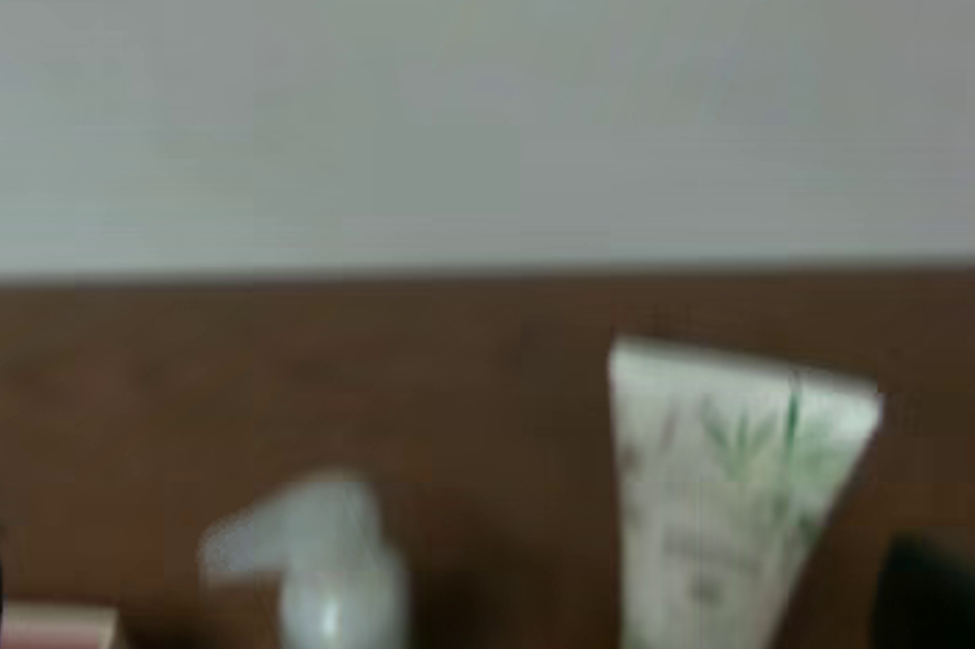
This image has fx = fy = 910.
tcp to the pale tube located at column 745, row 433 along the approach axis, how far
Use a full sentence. Projected onto the approach axis, the distance from the fingertips to the pale tube located at column 745, row 433 comes to 149 millimetres.
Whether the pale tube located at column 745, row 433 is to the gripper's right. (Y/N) Y
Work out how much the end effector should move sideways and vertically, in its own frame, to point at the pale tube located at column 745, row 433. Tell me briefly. You'd move 93 millimetres right and 83 millimetres down.
